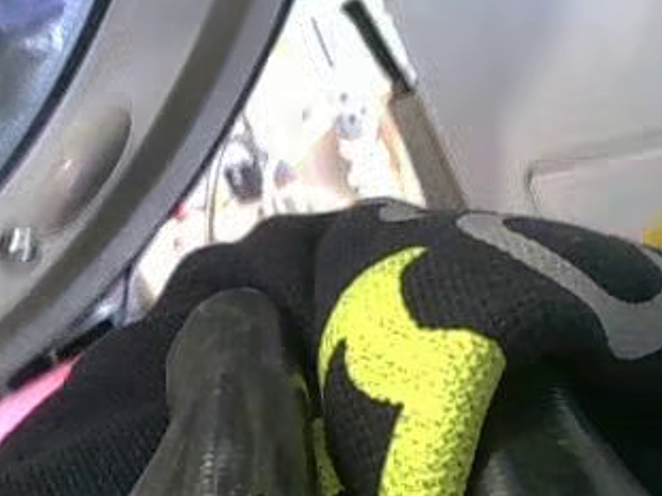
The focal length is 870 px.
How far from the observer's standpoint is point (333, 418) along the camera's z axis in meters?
0.069

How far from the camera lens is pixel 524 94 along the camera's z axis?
24.6 centimetres

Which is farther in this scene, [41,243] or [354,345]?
[41,243]

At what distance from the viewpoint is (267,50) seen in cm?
18.0

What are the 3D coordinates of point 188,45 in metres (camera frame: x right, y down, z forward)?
(-0.029, -0.041, 0.172)

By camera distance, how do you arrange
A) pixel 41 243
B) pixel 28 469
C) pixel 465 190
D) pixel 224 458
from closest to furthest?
pixel 224 458
pixel 28 469
pixel 41 243
pixel 465 190

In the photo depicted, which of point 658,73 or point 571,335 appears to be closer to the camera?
point 571,335

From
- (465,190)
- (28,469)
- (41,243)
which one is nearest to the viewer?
(28,469)

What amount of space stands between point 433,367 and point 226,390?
17 mm

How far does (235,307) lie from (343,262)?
0.043ft

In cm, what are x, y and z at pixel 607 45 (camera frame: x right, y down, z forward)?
(6.9, -5.1, 22.3)

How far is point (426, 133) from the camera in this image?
30.1 centimetres

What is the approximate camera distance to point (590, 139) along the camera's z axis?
0.238m

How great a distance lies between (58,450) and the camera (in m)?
0.099

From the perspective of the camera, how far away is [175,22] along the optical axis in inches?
6.70

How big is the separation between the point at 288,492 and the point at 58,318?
0.158m

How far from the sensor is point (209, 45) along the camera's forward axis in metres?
0.174

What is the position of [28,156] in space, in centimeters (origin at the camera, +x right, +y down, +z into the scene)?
(-6.6, -2.0, 18.5)

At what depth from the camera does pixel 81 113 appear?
18.0 cm

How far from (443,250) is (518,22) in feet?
0.586

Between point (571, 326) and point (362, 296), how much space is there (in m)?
0.017
